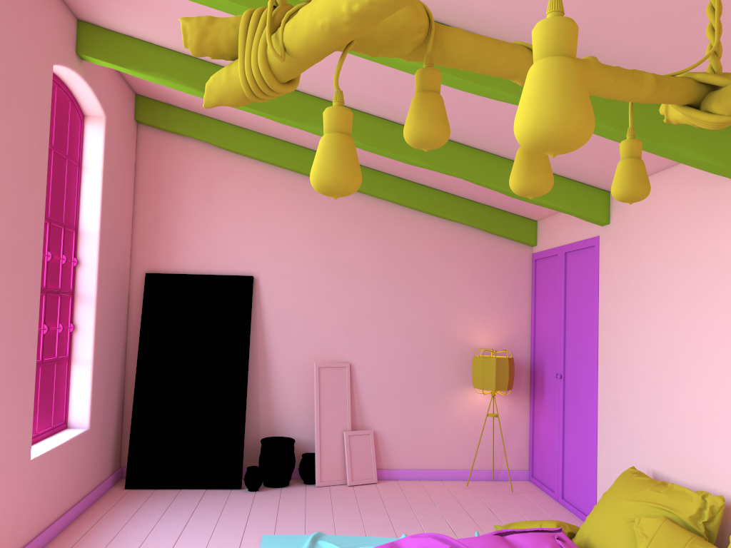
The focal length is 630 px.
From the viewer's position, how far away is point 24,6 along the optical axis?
4183 mm

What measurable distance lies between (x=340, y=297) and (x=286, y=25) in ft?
19.3

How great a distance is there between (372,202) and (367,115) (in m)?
1.92

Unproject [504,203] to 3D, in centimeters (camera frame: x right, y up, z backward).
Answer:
(150, 84, -682)

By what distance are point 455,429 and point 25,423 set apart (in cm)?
437

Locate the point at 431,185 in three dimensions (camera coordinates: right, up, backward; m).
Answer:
(0.73, 1.06, -6.98)

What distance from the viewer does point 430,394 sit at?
710 centimetres

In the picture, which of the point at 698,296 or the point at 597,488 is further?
the point at 597,488

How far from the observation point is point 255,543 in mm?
4953

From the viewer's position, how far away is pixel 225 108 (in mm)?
6378

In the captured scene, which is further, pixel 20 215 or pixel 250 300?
pixel 250 300

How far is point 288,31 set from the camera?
1.23m

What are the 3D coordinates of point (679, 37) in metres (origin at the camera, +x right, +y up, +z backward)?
(1.48, 1.15, -2.99)

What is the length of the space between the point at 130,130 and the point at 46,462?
139 inches

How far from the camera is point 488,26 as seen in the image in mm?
3381

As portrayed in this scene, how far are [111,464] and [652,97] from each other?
20.6ft

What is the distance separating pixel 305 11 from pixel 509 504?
5.88 m

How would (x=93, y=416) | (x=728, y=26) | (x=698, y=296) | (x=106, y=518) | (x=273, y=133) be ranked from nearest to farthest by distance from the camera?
(x=728, y=26), (x=698, y=296), (x=106, y=518), (x=93, y=416), (x=273, y=133)

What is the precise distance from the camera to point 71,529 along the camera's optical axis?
5.13m

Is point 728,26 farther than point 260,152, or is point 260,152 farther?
point 260,152

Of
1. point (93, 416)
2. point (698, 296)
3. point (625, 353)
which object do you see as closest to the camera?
point (698, 296)

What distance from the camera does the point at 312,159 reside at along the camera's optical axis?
275 inches

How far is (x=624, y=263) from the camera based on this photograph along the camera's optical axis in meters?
5.16
